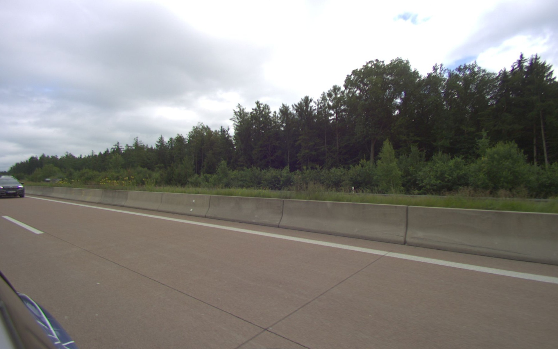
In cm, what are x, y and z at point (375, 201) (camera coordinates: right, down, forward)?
(251, 67, 722)

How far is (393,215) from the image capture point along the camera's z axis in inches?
258

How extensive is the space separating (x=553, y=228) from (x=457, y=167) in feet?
124

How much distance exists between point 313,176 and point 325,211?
42.6 m

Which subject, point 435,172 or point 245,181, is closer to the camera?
point 435,172

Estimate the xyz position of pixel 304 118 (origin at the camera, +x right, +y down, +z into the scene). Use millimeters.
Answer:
(8159, -14836, 79892)

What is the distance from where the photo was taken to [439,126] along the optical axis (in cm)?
5553

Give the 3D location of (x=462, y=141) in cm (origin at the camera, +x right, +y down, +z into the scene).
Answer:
(3608, -602, 5562)

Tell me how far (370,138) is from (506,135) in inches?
939

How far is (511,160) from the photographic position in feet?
102

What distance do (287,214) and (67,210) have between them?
12.1 m

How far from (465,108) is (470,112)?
4.79 feet

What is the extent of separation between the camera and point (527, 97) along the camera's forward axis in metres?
50.7

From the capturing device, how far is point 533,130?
2188 inches

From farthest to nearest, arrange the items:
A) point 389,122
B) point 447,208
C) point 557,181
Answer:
point 389,122 > point 557,181 > point 447,208

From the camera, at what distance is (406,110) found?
61.8 m

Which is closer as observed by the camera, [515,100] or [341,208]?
[341,208]

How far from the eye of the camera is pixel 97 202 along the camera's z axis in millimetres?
17475

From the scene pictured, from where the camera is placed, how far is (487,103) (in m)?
55.6

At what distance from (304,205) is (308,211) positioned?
217 millimetres

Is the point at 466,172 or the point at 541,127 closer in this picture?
the point at 466,172

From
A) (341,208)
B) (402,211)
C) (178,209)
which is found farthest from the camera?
(178,209)

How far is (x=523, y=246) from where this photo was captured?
505cm
